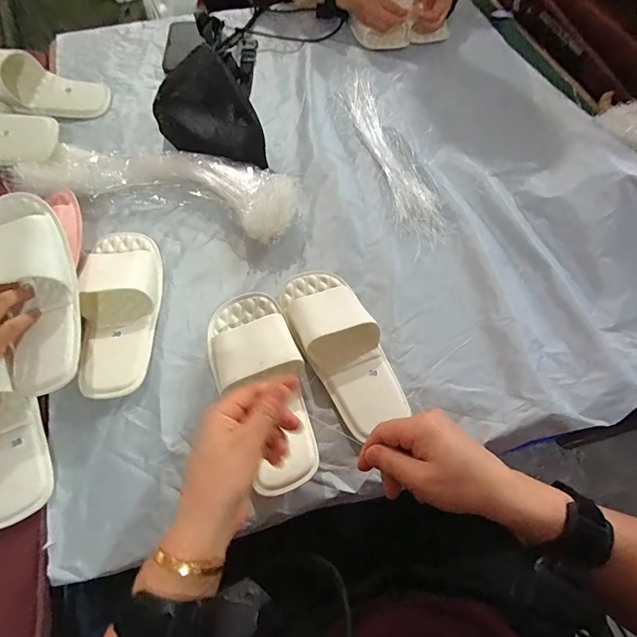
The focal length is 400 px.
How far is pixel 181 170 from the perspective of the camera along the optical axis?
1.911 ft

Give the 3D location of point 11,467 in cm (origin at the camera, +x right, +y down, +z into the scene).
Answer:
(-31.7, 15.4, 41.4)

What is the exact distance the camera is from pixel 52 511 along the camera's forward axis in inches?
16.36

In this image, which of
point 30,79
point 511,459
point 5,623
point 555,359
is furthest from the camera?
point 511,459

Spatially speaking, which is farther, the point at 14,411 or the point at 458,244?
the point at 458,244

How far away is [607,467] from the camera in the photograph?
109.3cm

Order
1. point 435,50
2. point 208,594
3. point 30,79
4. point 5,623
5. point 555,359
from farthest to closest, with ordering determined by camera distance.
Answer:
point 435,50, point 30,79, point 555,359, point 5,623, point 208,594

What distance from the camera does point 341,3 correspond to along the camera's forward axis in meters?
0.780

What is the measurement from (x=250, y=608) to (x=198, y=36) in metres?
0.936

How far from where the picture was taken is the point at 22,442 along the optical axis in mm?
427

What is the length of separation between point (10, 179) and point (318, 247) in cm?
46.0

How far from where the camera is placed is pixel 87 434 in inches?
17.67

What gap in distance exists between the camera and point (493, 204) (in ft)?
2.010

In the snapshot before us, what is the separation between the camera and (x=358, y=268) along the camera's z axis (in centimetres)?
55.9

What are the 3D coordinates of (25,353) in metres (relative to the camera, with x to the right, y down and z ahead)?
(-0.324, 0.039, 0.446)

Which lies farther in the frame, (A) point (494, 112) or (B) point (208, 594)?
(A) point (494, 112)

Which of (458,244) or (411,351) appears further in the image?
(458,244)

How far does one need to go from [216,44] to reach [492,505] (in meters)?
0.876

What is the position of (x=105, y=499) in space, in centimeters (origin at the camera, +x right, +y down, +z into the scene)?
(-22.4, 19.0, 42.3)

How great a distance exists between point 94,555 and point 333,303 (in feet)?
1.202

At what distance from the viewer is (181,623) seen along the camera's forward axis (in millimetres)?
260

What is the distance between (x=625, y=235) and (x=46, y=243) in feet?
2.365

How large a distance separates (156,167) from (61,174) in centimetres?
13.9
